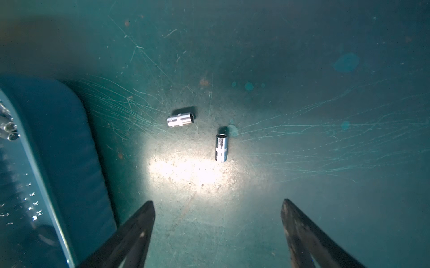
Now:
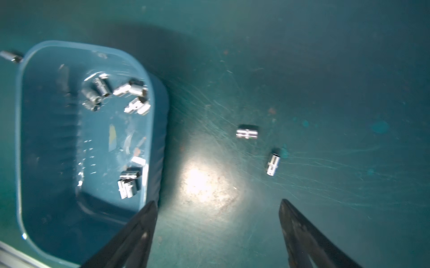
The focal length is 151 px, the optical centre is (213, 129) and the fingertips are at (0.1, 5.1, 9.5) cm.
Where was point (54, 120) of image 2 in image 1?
out of view
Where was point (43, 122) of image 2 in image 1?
out of view
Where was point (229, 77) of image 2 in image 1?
[141, 55]
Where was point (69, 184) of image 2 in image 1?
[21, 223]
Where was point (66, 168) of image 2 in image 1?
[10, 208]
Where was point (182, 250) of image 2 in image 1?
[158, 259]
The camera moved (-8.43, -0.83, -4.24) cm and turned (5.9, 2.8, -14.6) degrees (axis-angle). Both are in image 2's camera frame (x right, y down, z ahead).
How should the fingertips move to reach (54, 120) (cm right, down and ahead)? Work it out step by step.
Same point in image 1: out of view, so can't triangulate
Depth by eye: about 20.2 cm
Right of the camera: about -21.5 cm
Down from the camera: about -1.1 cm
From the fingertips = (right, down, depth) - fingertips = (-21.5, -1.1, 20.2) - (0.1, 5.1, 9.5) = (-21.6, -6.2, 10.7) cm
If I closed now, would that point be between the fingertips? no
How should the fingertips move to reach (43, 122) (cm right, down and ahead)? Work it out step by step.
Same point in image 1: out of view, so can't triangulate
Depth by eye: about 19.0 cm
Right of the camera: about -21.6 cm
Down from the camera: about -0.8 cm
From the fingertips = (right, down, depth) - fingertips = (-21.6, -0.8, 19.0) - (0.1, 5.1, 9.5) = (-21.7, -5.9, 9.5) cm
If I closed now, would that point be between the fingertips? no
